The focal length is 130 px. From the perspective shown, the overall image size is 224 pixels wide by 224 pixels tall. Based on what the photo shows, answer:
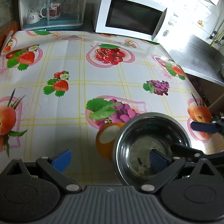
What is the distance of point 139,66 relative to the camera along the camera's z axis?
0.432m

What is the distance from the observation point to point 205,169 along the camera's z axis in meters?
0.067

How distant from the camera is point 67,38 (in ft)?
1.482

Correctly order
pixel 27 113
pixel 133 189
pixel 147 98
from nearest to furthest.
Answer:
pixel 133 189 < pixel 27 113 < pixel 147 98

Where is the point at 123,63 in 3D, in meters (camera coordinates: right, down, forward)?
(0.040, -0.167, 0.420)

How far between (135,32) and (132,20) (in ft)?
0.242

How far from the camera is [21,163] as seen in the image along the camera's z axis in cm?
7.4

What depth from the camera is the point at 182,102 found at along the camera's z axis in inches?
15.38

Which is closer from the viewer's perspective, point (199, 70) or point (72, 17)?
point (72, 17)

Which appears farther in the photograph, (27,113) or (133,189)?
(27,113)

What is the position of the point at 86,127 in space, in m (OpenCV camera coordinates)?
(-0.053, 0.033, 0.267)

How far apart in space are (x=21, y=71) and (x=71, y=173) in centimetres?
33.2

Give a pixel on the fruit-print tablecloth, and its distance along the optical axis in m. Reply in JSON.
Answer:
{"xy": [75, 68], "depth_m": 0.358}

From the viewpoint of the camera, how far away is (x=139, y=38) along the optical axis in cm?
62.1

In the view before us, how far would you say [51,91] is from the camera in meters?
0.298

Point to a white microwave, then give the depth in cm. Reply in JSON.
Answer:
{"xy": [132, 17], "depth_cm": 49.1}

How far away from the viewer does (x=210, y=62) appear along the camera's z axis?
856 mm

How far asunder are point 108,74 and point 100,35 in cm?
32.5

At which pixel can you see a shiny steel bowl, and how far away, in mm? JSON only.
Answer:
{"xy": [146, 138], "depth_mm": 200}

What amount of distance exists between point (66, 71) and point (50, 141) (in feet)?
0.684

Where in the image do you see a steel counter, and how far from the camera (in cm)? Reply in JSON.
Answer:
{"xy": [201, 57], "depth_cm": 84.0}
